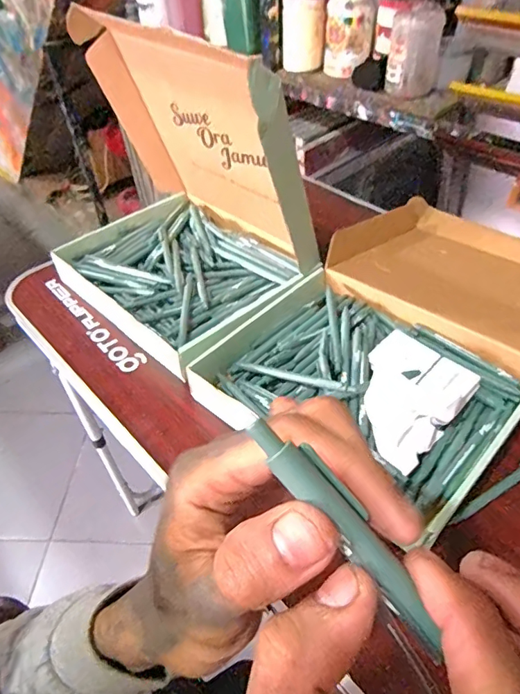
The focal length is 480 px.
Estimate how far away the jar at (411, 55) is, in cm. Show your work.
Endpoints: (422, 0), (407, 99)
Physical span ≈ 19.9 cm
Apparent span = √((422 - 407)² + (99 - 0)²) = 100 px
Distance from the camera = focal length · physical span / apparent span = 480 · 19.9 / 100 = 95.5 cm
